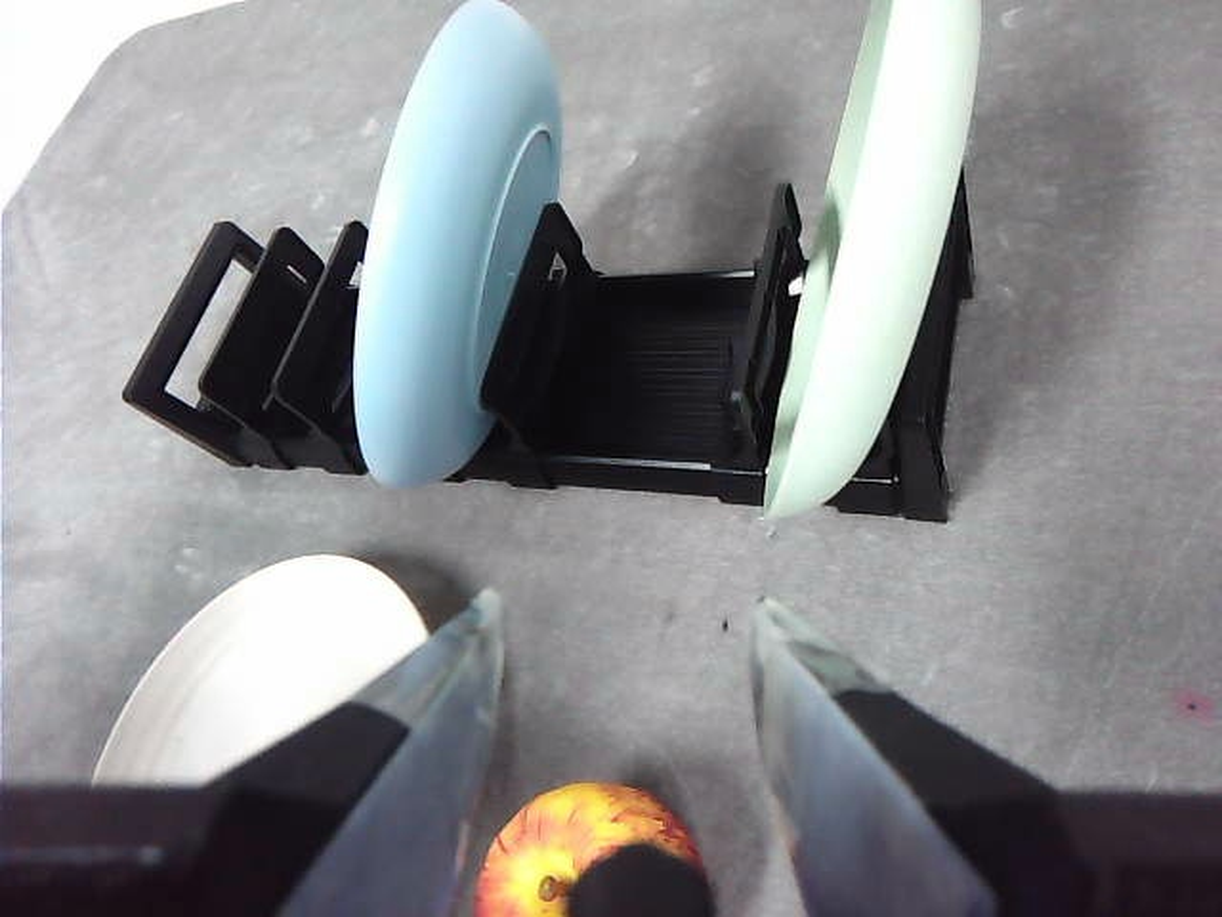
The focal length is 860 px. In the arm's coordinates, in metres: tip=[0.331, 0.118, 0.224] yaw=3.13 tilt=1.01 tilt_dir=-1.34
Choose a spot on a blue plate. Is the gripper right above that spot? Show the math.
Blue plate: pixel (472, 161)
Going straight down, the gripper lands at: (833, 854)
Error right in the picture ≈ -0.066 m
Error up in the picture ≈ 0.180 m
Picture right, in the arm's axes = (cos(yaw), sin(yaw)) = (cos(3.13), sin(3.13)) = (-1.000, 0.012)
Picture up, in the arm's axes = (-sin(yaw), cos(yaw)) = (-0.012, -1.000)
Move = error right × picture right + error up × picture up = -0.066 × (-1.000, 0.012) + 0.180 × (-0.012, -1.000) = (0.064, -0.181) m
New position = tip + move = (0.331, 0.118) + (0.064, -0.181) = (0.395, -0.063) m
Length of the move = √(0.064² + (-0.181)²) = 0.192 m
Lined up (within 0.02 m)? 0.192 ≥ 0.02, so no
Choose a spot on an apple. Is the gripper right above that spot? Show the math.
Apple: pixel (579, 822)
Going straight down, the gripper lands at: (833, 854)
Error right in the picture ≈ -0.069 m
Error up in the picture ≈ 0.002 m
Picture right, in the arm's axes = (cos(yaw), sin(yaw)) = (cos(3.13), sin(3.13)) = (-1.000, 0.012)
Picture up, in the arm's axes = (-sin(yaw), cos(yaw)) = (-0.012, -1.000)
Move = error right × picture right + error up × picture up = -0.069 × (-1.000, 0.012) + 0.002 × (-0.012, -1.000) = (0.069, -0.003) m
New position = tip + move = (0.331, 0.118) + (0.069, -0.003) = (0.400, 0.115) m
Length of the move = √(0.069² + (-0.003)²) = 0.069 m
Lined up (within 0.02 m)? 0.069 ≥ 0.02, so no
